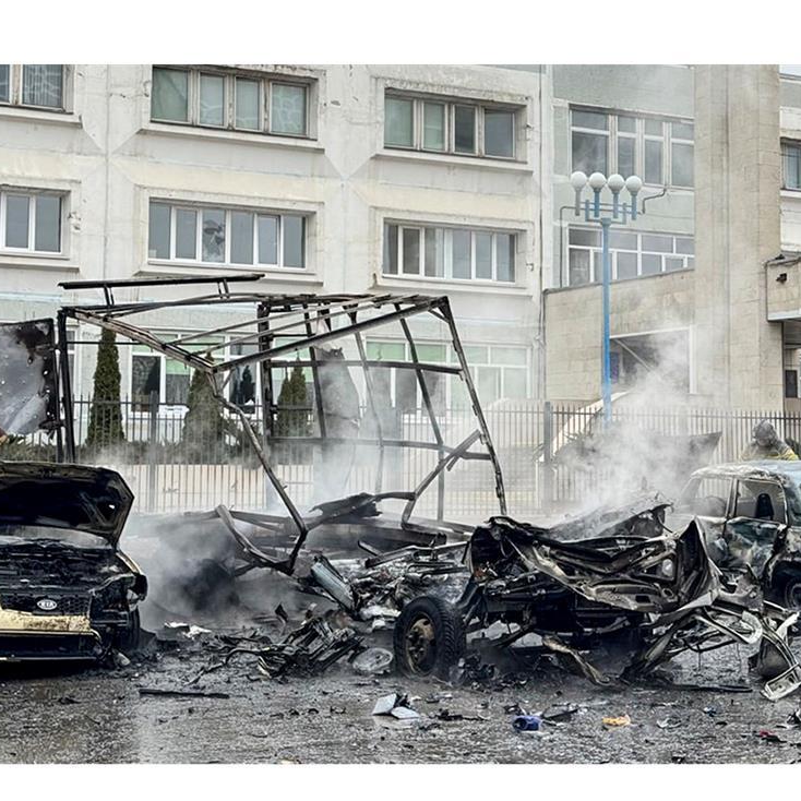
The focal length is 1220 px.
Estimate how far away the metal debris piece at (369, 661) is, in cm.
831.2
